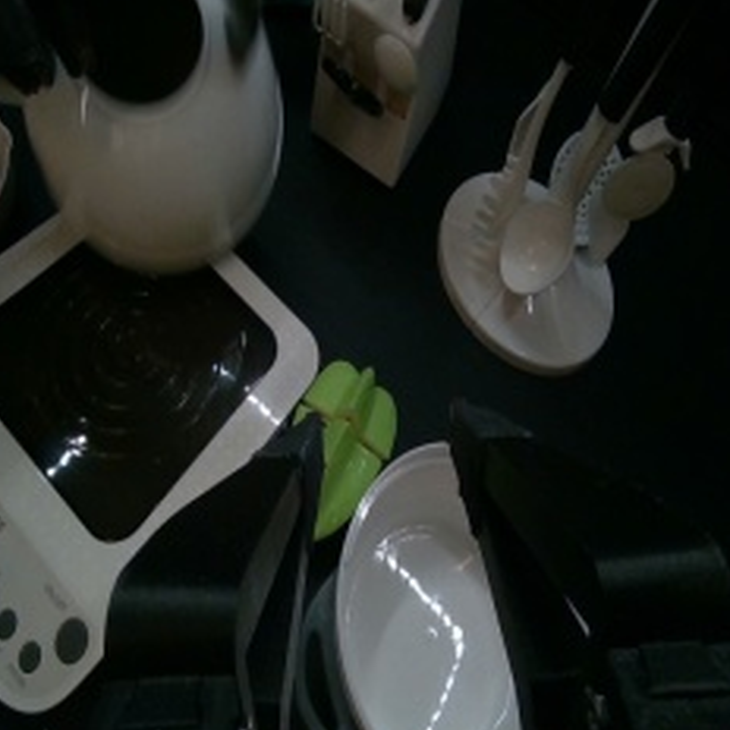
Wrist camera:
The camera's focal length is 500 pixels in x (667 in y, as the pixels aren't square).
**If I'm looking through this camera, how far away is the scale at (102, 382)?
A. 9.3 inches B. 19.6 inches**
A.

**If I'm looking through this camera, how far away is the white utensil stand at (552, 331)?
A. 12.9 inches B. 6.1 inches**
A.

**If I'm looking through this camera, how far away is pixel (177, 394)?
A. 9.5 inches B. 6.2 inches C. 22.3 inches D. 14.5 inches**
A.

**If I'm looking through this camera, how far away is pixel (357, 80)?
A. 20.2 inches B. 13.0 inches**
B.

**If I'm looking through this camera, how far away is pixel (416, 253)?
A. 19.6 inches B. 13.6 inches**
B.

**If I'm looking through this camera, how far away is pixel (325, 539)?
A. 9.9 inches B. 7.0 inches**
A.

